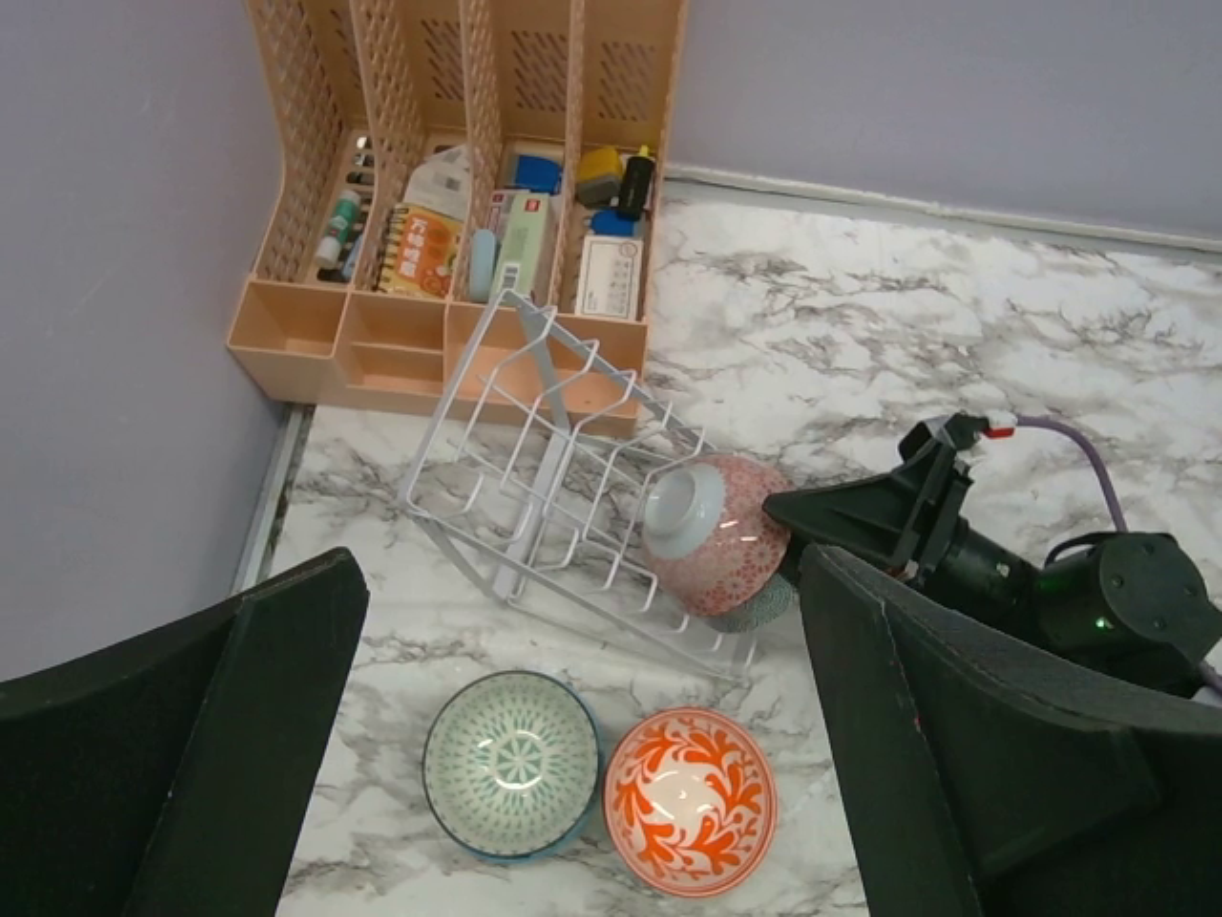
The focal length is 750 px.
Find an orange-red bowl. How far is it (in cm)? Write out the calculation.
Position in the image: (690, 793)
Edge pixels: (604, 802), (776, 802)
Size in pixels = 776 - 604 = 172 px
Real size ≈ 11.4 cm
Distance = focal length × real size / size in pixels = 750 × 11.4 / 172 = 49.7 cm
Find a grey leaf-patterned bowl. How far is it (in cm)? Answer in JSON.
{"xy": [510, 749], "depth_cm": 53.8}
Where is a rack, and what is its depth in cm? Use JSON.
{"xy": [379, 85], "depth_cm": 61.6}
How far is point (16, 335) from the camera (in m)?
0.374
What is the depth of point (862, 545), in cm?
43.6
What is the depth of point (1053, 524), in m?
0.653
